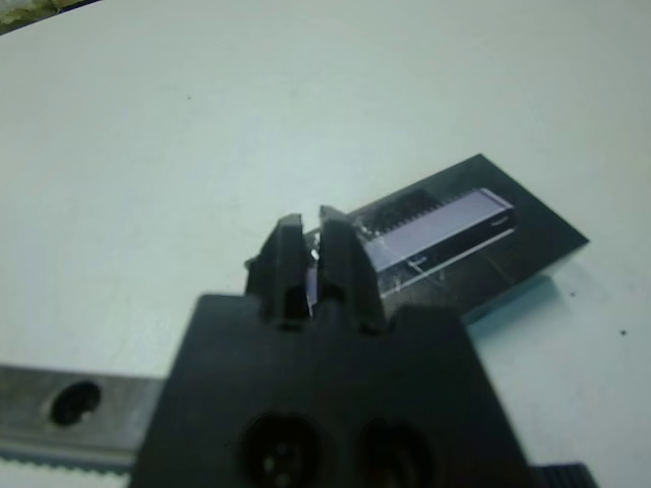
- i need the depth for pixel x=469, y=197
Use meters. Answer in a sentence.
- In camera coordinates, pixel x=469, y=197 has a depth of 0.118 meters.
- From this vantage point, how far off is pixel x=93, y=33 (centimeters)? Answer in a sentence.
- In this image, the depth of pixel x=93, y=33 is roughly 30.1 centimeters.
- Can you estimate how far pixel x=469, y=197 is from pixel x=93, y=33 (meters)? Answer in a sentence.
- A straight line from pixel x=93, y=33 to pixel x=469, y=197 would be 0.392 meters long.
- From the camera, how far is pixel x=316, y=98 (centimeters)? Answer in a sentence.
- Measured from the camera, pixel x=316, y=98 is 20.0 centimeters away.
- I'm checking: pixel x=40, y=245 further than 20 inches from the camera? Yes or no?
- no
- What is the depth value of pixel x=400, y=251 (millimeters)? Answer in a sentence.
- From the lens, pixel x=400, y=251 is about 109 millimeters away.
